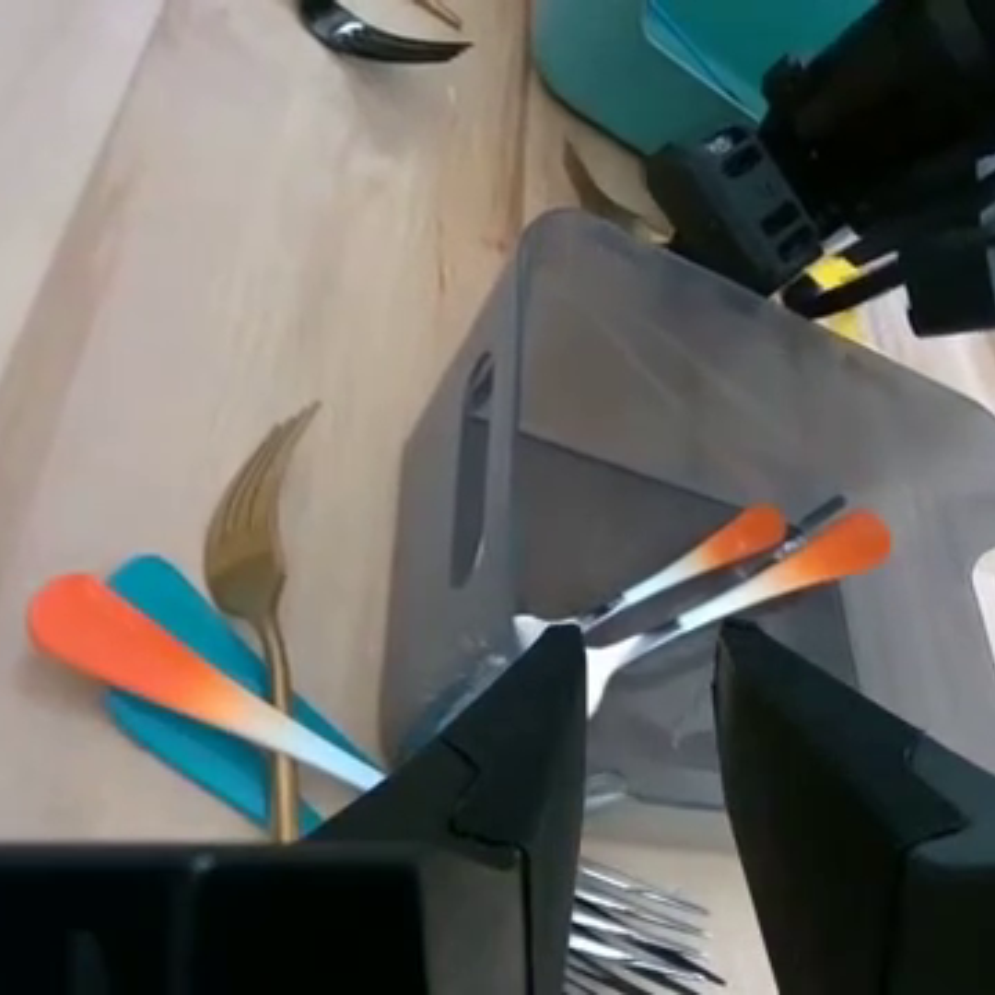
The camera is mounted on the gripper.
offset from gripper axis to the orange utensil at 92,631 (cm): left 10.9 / down 3.4
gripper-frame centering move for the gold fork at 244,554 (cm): left 8.8 / down 3.0
